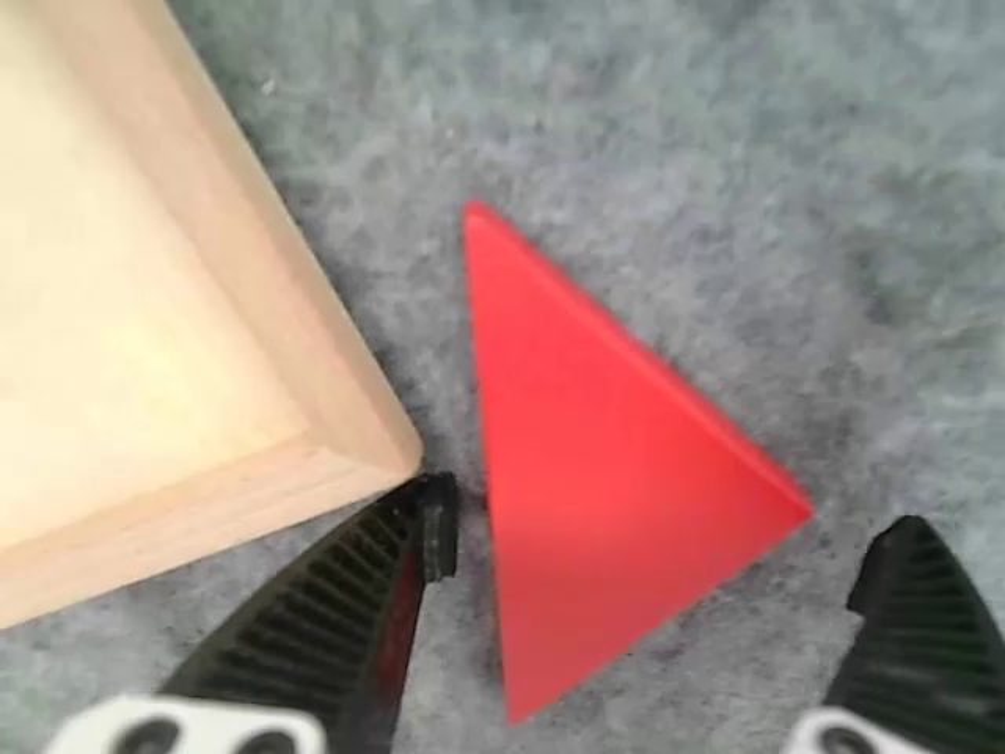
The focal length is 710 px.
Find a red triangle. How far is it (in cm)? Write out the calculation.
Location: (633, 498)
Opposite edges: (488, 463), (747, 440)
Size in pixels = √((747 − 488)² + (463 − 440)²) = 260 px
Physical size ≈ 3.9 cm
Distance from the camera = focal length × physical size ÷ size in pixels = 710 × 3.9 ÷ 260 = 10.7 cm
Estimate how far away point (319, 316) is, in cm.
9.6
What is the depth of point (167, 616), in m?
0.131
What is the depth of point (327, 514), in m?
0.119
